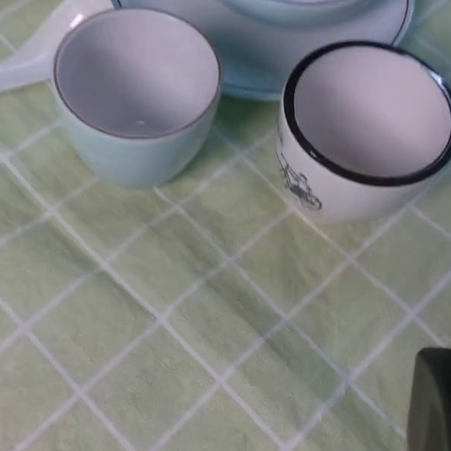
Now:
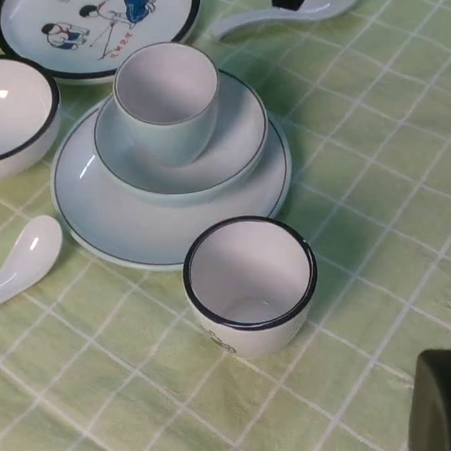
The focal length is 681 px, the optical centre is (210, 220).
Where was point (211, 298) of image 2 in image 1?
[313, 134]
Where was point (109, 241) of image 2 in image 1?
hidden
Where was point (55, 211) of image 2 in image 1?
out of view
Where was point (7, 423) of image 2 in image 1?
[5, 231]
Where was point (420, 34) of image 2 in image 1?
out of view
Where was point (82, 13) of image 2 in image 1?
out of view
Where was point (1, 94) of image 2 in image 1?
out of view
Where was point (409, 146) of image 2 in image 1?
out of view
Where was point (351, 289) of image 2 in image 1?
out of view
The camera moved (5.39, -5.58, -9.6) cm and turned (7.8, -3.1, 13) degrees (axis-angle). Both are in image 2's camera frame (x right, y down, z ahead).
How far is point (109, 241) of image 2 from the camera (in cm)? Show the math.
Match in image 1: hidden, so can't triangulate
Depth ≈ 48.3 cm
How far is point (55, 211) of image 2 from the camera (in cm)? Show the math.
Match in image 1: out of view, so can't triangulate
Depth ≈ 51.8 cm
